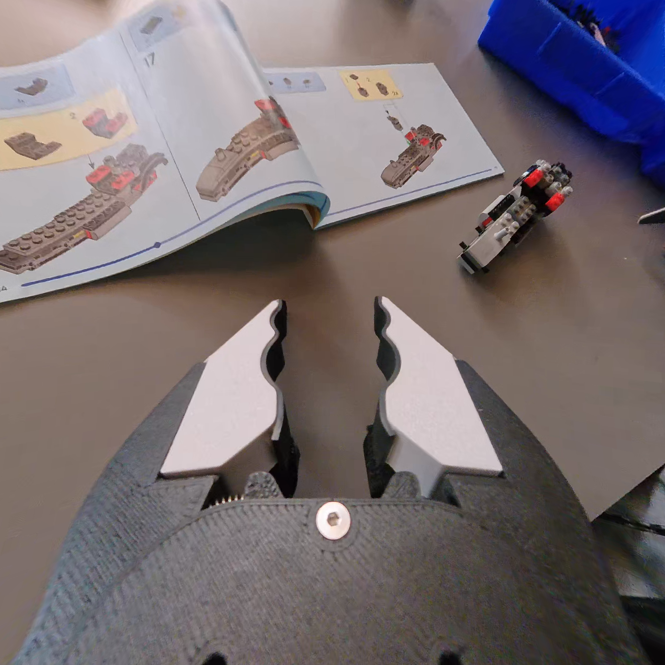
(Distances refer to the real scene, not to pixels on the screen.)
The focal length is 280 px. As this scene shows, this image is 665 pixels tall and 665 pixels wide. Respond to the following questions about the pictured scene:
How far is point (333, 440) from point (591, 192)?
35.8 cm

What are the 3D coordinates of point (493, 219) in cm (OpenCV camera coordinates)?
(12.3, -8.7, 21.4)

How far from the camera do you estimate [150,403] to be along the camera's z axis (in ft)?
0.411

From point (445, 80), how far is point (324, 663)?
1.234ft

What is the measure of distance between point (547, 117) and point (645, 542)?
38.3 cm

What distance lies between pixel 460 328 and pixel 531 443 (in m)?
0.130

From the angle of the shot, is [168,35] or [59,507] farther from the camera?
[168,35]

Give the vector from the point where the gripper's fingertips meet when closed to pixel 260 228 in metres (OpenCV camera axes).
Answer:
(-0.043, -0.046, 0.013)

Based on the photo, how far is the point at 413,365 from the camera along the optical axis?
9.1 centimetres

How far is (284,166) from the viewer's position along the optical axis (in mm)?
137

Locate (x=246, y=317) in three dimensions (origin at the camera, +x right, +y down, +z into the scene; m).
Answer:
(-0.046, -0.008, 0.148)

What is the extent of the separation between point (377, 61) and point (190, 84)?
185mm

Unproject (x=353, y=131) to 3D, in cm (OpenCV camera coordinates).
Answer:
(1.6, -14.9, 20.7)

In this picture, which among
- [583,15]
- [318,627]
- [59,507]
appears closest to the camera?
[318,627]

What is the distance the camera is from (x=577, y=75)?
27.6 centimetres

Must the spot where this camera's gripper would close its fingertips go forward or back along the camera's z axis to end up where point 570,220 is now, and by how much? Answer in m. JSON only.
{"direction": "forward", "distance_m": 0.107}

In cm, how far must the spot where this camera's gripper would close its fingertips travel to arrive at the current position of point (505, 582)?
12.5

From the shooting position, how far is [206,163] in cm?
13.6

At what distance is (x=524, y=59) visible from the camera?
0.287 m

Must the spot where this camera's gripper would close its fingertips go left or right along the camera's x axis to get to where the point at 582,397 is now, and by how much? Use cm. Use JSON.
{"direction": "right", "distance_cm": 18.1}

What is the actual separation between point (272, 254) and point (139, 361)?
87 millimetres

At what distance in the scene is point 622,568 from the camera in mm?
169

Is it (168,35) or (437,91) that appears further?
(437,91)

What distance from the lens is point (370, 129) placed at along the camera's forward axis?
212 mm

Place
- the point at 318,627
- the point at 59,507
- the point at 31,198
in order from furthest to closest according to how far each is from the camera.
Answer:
1. the point at 31,198
2. the point at 59,507
3. the point at 318,627

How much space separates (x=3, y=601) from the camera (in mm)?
96

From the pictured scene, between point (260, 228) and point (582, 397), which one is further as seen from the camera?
point (582, 397)
